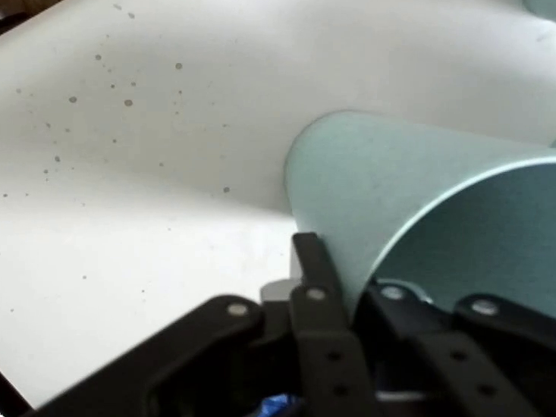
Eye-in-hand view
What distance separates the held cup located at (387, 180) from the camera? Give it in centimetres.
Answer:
It's 15.6 cm away.
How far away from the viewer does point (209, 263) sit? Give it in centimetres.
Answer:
The camera is 26.2 cm from point (209, 263).
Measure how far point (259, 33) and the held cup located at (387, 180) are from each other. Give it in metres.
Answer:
roughly 0.104 m
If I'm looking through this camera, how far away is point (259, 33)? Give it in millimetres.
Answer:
Roughly 229 mm from the viewpoint.
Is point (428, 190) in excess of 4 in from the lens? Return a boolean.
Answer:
True
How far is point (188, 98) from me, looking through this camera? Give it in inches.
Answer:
Somewhere near 9.1 in.
